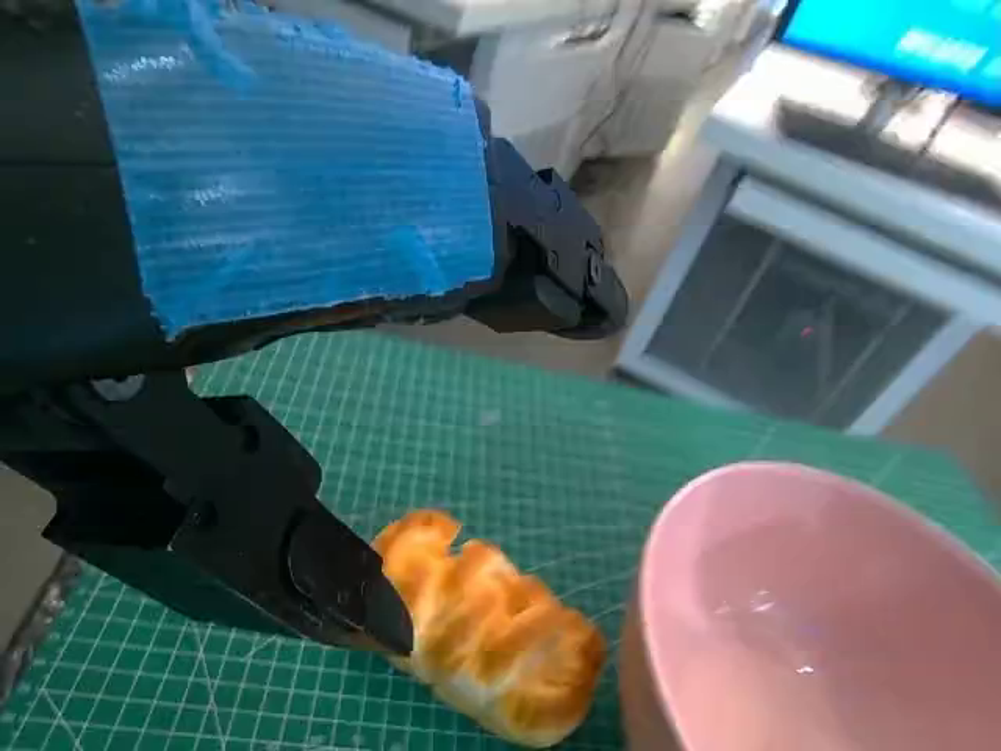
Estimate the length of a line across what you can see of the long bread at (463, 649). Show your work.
Actual size ≈ 6.2 cm
Opposite edges: (432, 692), (522, 571)
Apparent size = sqrt((522 - 432)^2 + (692 - 571)^2) = 151 px
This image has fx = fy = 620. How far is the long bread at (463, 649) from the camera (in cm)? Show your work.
Distance = focal length * actual size / apparent size = 620 * 6.2 / 151 = 25.5 cm
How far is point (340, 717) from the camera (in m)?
0.24
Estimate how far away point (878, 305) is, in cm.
119.6
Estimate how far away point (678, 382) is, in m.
1.44
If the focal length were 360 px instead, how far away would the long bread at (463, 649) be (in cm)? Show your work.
Distance = focal length * actual size / apparent size = 360 * 6.2 / 151 = 14.8 cm
